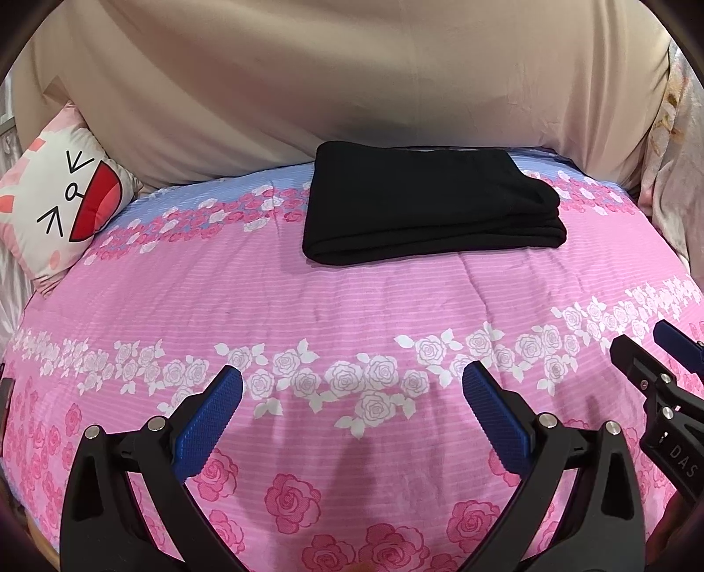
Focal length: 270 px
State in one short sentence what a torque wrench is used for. A torque wrench is used to tighten bolts or nuts to a specific torque.
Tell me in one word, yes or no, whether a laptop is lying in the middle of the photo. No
does the camera sit more than 10 centimeters from pixel 401,283
Write 1 for yes and 0 for no. 1
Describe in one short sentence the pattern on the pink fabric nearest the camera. It has pink and white roses over fine pale horizontal stripes.
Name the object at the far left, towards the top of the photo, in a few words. A pillow with a cartoon face
